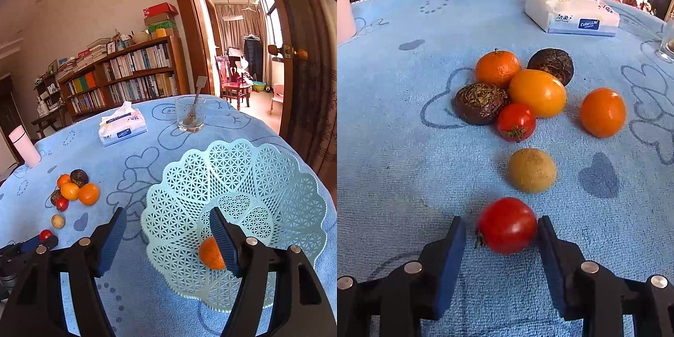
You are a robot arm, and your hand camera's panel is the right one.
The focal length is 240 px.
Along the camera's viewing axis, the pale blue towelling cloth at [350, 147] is 15 cm out.
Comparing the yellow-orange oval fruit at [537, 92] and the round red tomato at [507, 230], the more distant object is the yellow-orange oval fruit.
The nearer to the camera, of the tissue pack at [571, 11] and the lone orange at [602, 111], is the lone orange.
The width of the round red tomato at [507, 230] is 3 cm.
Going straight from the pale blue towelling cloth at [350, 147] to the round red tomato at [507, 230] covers 13 cm.
